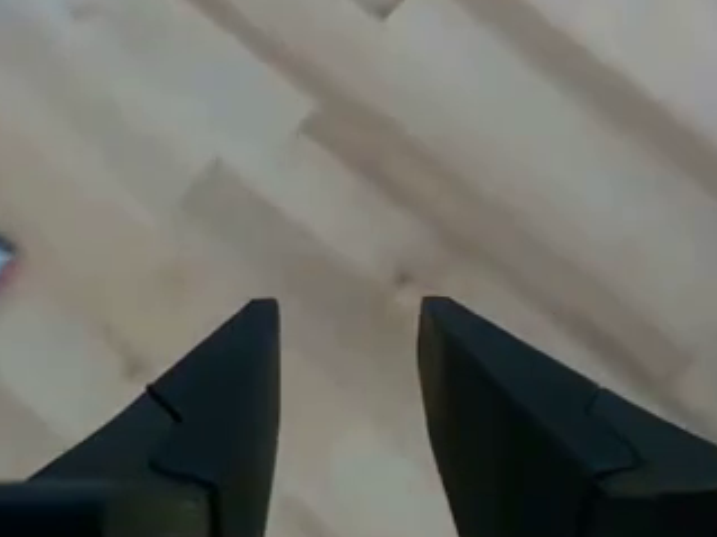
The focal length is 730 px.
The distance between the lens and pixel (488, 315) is 31 centimetres.
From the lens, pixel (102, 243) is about 31 centimetres away.
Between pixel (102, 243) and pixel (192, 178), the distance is 5 centimetres.
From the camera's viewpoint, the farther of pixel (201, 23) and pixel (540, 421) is pixel (201, 23).
